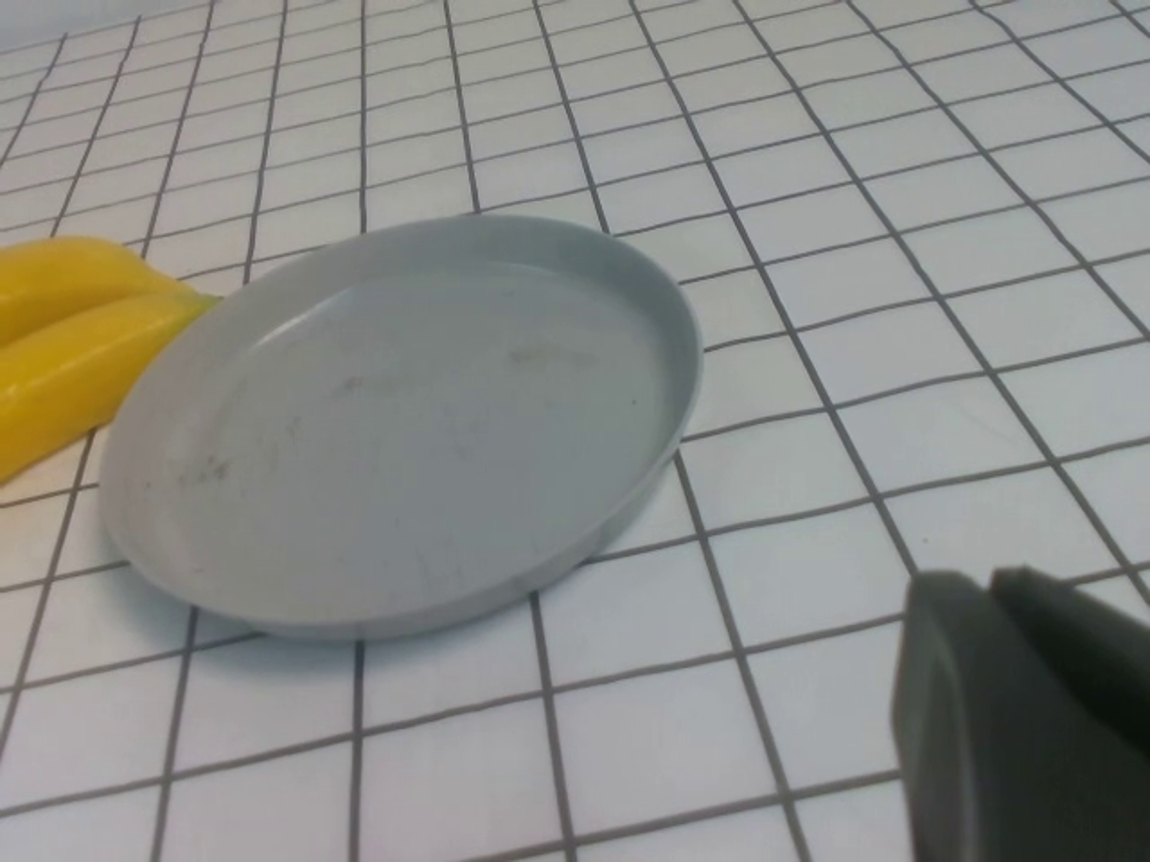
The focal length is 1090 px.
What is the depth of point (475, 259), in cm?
41.2
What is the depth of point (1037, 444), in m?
0.31
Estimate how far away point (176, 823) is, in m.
0.27
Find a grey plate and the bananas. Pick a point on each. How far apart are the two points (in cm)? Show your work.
Grey plate: pixel (405, 422), depth ≈ 35.8 cm
Bananas: pixel (72, 343), depth ≈ 37.5 cm
Difference in the image plane ≈ 11.9 cm
Depth difference = 37.5 − 35.8 = 1.7 cm
Straight-line distance = √(difference in the image plane² + depth difference²) = √(11.9² + 1.7²) = 12.0 cm
